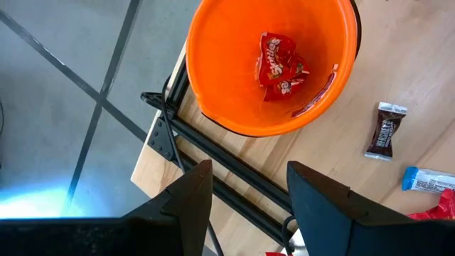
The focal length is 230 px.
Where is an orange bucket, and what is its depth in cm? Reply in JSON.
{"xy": [320, 22], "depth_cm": 24.1}
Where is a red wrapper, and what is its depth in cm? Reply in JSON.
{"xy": [443, 212], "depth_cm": 27.5}
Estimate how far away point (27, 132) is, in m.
2.175
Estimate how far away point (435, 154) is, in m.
0.282
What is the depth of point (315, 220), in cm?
7.8
